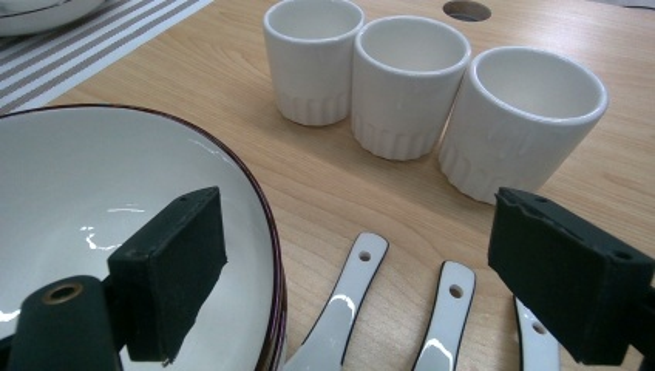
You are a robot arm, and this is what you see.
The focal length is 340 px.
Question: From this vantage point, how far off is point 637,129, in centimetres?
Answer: about 24.1 centimetres

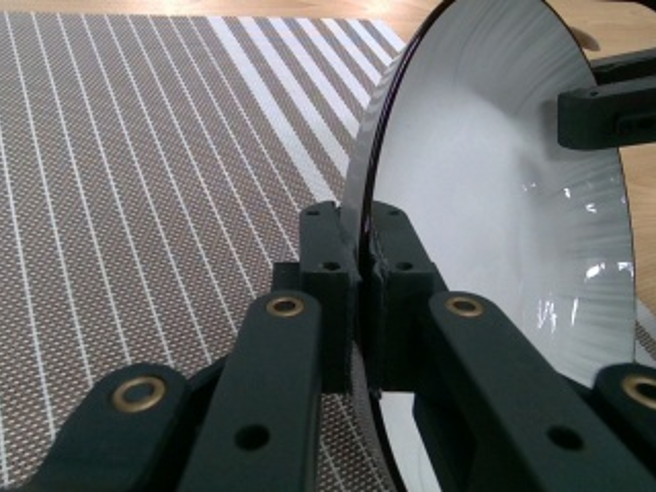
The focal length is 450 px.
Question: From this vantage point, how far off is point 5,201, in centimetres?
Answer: about 17.3 centimetres

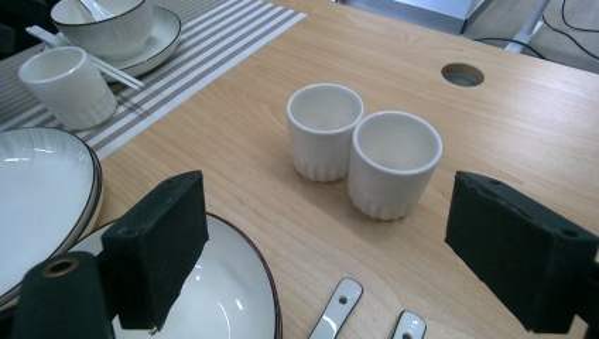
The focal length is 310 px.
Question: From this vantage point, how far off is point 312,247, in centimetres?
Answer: about 24.6 centimetres

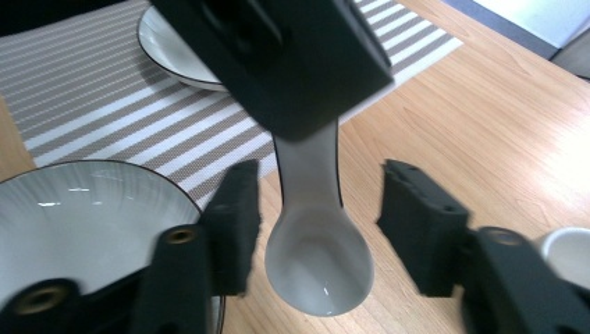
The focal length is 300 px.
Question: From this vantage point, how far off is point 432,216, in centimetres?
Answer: about 7.3 centimetres

